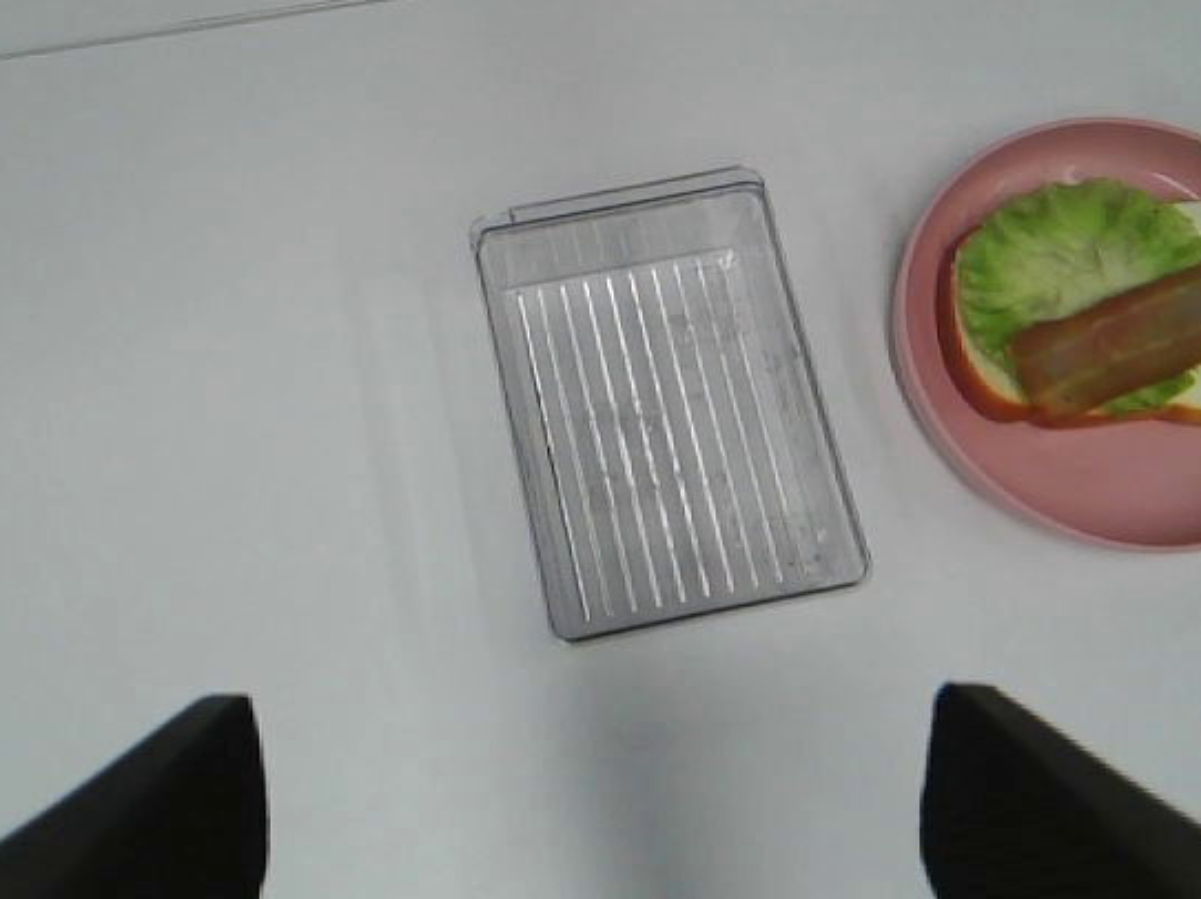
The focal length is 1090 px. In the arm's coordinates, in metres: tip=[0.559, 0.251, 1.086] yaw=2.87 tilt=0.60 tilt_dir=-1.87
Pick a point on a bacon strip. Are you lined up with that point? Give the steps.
Bacon strip: pixel (1135, 339)
Where the gripper would land, going straight down: (555, 746)
Error right in the image ≈ 0.254 m
Error up in the image ≈ 0.179 m
Image right, in the arm's axes = (cos(yaw), sin(yaw)) = (cos(2.87), sin(2.87)) = (-0.963, 0.268)
Image up, in the arm's axes = (-sin(yaw), cos(yaw)) = (-0.268, -0.963)
Move = error right × image right + error up × image up = 0.254 × (-0.963, 0.268) + 0.179 × (-0.268, -0.963) = (-0.293, -0.104) m
Goal = tip + move = (0.559, 0.251) + (-0.293, -0.104) = (0.266, 0.147) m
Length of the move = √((-0.293)² + (-0.104)²) = 0.311 m
Lined up (within 0.02 m)? 0.311 ≥ 0.02, so no
